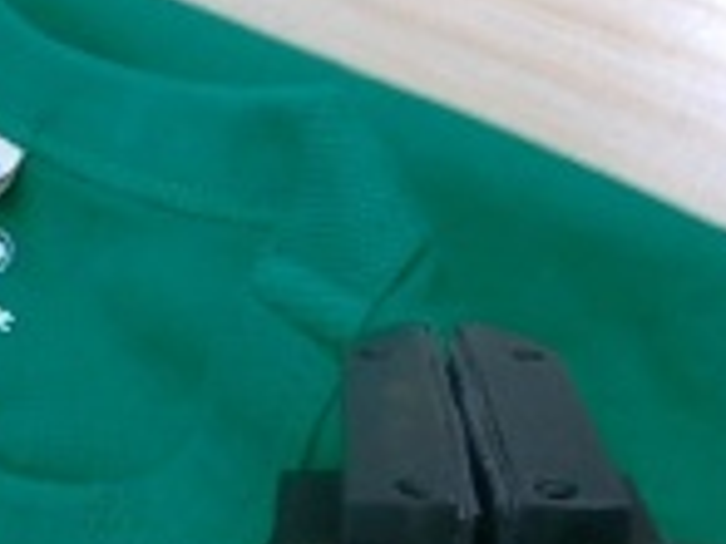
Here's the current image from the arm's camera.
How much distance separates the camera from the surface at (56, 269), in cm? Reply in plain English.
The range from the camera to the surface at (56, 269) is 17.1 centimetres.
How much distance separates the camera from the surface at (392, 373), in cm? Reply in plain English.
The range from the camera to the surface at (392, 373) is 9.8 centimetres.
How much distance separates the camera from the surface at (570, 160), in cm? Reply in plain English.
The range from the camera to the surface at (570, 160) is 18.7 centimetres.
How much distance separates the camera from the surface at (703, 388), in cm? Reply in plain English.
The range from the camera to the surface at (703, 388) is 16.3 centimetres.
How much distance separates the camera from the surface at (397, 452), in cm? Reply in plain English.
The range from the camera to the surface at (397, 452) is 8.3 centimetres.
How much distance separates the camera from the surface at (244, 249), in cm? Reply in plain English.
The range from the camera to the surface at (244, 249) is 15.8 centimetres.
